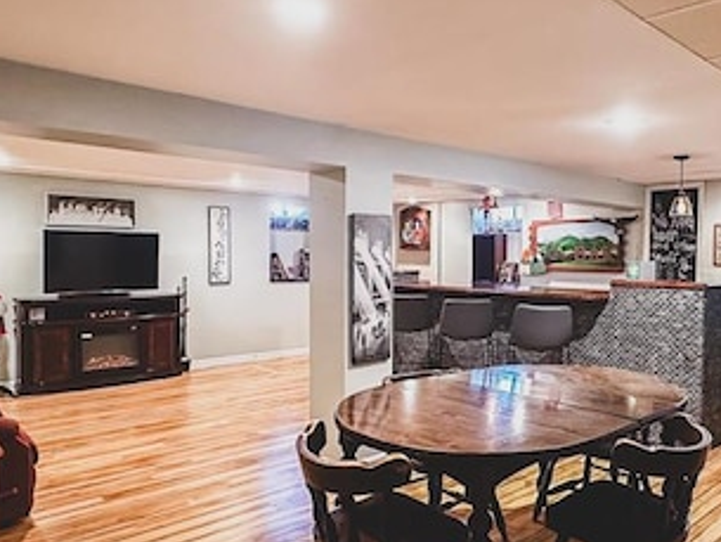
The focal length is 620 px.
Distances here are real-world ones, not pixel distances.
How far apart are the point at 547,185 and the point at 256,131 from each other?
3.04 metres

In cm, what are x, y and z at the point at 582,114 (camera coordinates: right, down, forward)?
(135, -93, 358)

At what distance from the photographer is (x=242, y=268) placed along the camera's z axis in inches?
345

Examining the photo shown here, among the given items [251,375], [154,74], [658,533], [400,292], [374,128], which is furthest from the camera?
[251,375]

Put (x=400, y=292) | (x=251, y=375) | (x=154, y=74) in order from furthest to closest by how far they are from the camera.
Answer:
1. (x=251, y=375)
2. (x=400, y=292)
3. (x=154, y=74)

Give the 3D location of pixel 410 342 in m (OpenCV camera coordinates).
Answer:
(0.52, 0.69, 5.93)

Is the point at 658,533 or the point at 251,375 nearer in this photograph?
the point at 658,533

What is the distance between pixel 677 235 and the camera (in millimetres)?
6664

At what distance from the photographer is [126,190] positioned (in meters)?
7.91

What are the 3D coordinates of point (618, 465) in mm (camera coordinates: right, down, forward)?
(975, 729, 2197)

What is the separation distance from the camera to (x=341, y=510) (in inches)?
83.4

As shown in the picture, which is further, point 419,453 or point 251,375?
point 251,375

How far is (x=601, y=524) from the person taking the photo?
2.22 meters

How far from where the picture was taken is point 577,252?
7.72 m

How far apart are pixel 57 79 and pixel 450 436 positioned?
241 cm

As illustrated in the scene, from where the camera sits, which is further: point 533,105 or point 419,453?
point 533,105

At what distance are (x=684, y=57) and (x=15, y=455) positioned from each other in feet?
12.7

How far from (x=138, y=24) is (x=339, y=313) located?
2.23m

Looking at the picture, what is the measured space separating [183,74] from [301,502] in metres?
2.45

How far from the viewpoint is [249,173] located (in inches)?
276

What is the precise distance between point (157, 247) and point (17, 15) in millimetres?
5722

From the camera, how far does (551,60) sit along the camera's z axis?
2.61 meters

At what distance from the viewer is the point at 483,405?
8.86 ft
